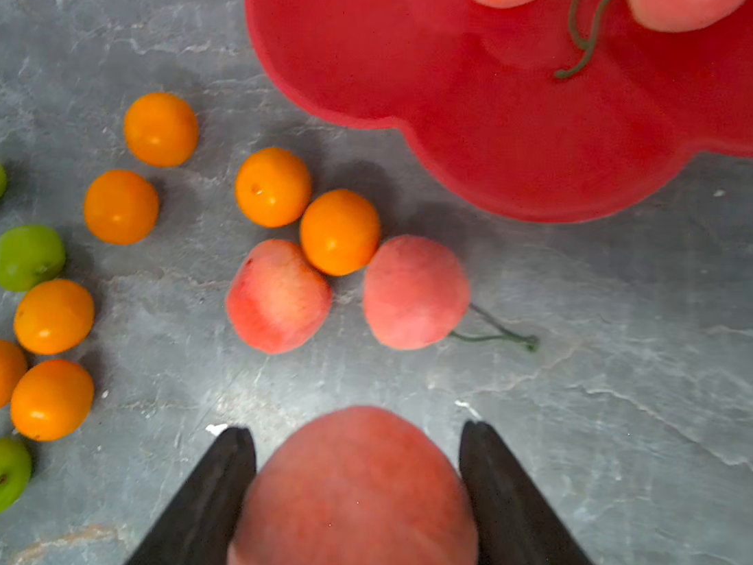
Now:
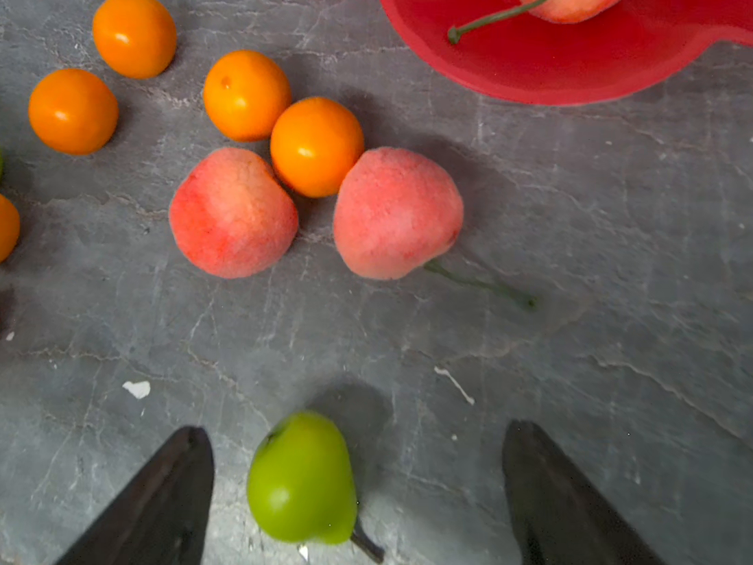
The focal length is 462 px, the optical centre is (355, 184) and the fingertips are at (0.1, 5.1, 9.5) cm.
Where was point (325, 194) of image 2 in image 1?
[351, 272]
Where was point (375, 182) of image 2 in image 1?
[396, 283]
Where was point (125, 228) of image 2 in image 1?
[183, 299]
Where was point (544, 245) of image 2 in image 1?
[540, 296]
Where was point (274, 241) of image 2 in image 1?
[316, 323]
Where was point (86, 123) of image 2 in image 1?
[136, 220]
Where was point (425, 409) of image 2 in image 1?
[451, 434]
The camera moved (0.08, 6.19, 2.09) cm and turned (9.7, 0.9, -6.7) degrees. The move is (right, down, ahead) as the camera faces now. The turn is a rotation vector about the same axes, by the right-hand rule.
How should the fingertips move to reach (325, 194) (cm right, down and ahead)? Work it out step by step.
In image 1: (351, 272)
Lens distortion: small
Without the rotation = (351, 272) rotated by (-9.7, -0.9, 6.7) degrees = (328, 355)
Shift in y = 355 − 194 = 161 px
Pixels from centre = 355 − 184 = 171 px
Depth = (focal length × move down − pixels from centre × move ahead) / shift = (462 × 6.19 − 171 × 2.09) / 161 = (2859.78 − 357.39) / 161 = 2502.39 / 161 = 15.5 cm
Right of the camera = (x − centre x) × depth / focal length = (325 − 355) × 15.5 / 462 = -1.0 cm
Down from the camera = (y − centre y) × depth / focal length = (194 − 184) × 15.5 / 462 = 0.3 cm
Offset = (right, down, depth) − fingertips = (-1.0, 0.3, 15.5) − (0.1, 5.1, 9.5) = (-1.1, -4.8, 6.0) cm
Between the fingers? no
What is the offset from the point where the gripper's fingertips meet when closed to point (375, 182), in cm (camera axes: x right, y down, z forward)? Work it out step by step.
In image 1: (396, 283)
Lens distortion: small
Without the rotation = (396, 283) rotated by (-9.7, -0.9, 6.7) degrees = (374, 372)
Shift in y = 372 − 182 = 190 px
Pixels from centre = 372 − 184 = 188 px
Depth = (focal length × move down − pixels from centre × move ahead) / shift = (462 × 6.19 − 188 × 2.09) / 190 = (2859.78 − 392.92) / 190 = 2466.86 / 190 = 13.0 cm
Right of the camera = (x − centre x) × depth / focal length = (375 − 355) × 13.0 / 462 = 0.6 cm
Down from the camera = (y − centre y) × depth / focal length = (182 − 184) × 13.0 / 462 = -0.1 cm
Offset = (right, down, depth) − fingertips = (0.6, -0.1, 13.0) − (0.1, 5.1, 9.5) = (0.5, -5.2, 3.5) cm
Between the fingers? no
